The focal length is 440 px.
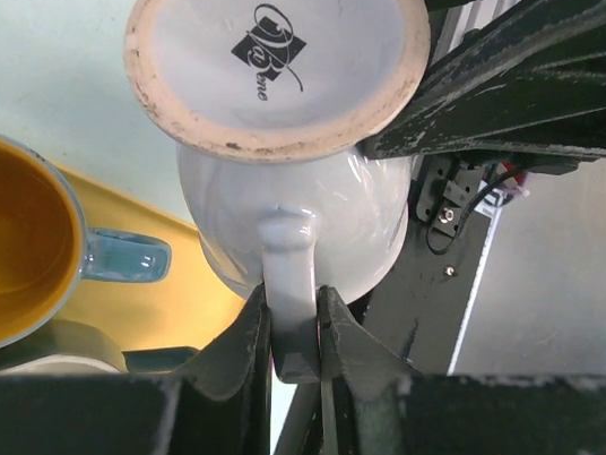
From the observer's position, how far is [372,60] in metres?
0.10

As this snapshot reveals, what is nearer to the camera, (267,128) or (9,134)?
(267,128)

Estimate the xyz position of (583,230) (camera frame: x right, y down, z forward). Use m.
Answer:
(0.353, 0.003, 0.548)

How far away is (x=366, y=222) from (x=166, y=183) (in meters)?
0.21

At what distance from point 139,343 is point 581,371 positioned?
1.812 ft

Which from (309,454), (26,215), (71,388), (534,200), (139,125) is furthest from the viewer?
(534,200)

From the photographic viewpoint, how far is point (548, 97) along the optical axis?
0.09 meters

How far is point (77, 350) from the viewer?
0.606 feet

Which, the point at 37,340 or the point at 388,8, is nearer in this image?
the point at 388,8

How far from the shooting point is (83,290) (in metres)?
0.28

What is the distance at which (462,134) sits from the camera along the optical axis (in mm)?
101

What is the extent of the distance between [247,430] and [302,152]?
5.4 centimetres

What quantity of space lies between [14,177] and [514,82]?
0.866 ft

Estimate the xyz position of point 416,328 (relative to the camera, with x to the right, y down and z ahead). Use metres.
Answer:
(0.107, 0.095, 0.412)

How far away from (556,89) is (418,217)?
31.6 centimetres

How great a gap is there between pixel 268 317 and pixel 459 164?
351 millimetres

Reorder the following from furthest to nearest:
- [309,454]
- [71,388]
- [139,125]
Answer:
[309,454] → [139,125] → [71,388]

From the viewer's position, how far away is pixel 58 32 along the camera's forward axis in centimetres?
27.0

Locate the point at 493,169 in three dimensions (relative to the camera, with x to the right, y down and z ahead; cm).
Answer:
(19.4, -5.9, 45.0)

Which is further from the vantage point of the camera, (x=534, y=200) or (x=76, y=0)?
(x=534, y=200)

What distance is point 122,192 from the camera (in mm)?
286

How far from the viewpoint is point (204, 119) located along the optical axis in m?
0.10

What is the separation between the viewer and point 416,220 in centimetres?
40.4
